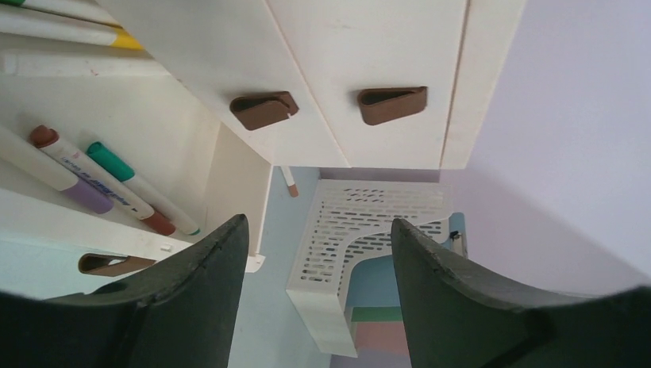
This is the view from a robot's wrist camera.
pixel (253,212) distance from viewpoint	31.5 centimetres
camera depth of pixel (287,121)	22.8 centimetres
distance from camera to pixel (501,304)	5.8 centimetres
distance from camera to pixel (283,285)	56.4 centimetres
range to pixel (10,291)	18.6 centimetres
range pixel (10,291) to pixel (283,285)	40.7 centimetres
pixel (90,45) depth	21.4 centimetres
